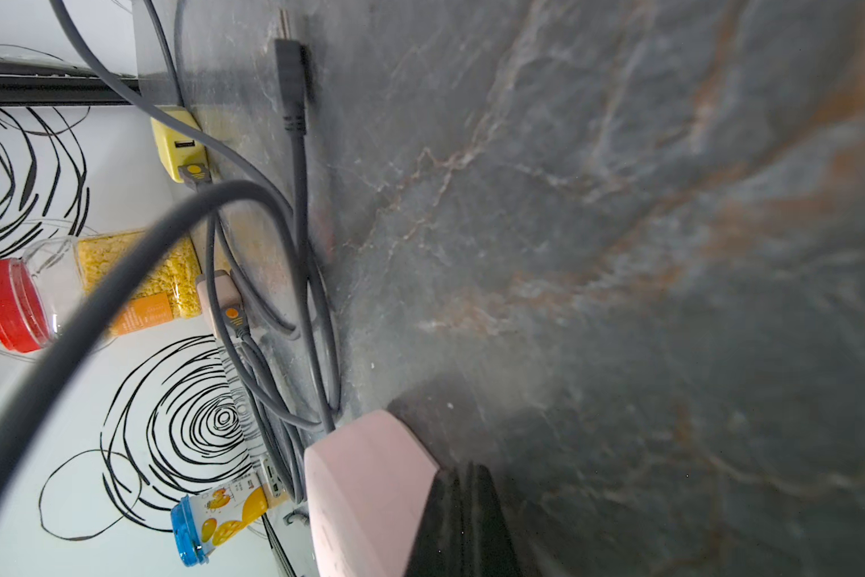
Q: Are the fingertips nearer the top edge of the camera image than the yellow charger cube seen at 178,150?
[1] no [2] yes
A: 1
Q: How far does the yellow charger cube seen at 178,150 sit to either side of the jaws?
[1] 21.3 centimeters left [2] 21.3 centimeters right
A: 1
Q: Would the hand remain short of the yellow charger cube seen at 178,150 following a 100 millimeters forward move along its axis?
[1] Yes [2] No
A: 1
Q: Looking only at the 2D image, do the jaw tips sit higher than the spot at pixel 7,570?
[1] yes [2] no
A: 1
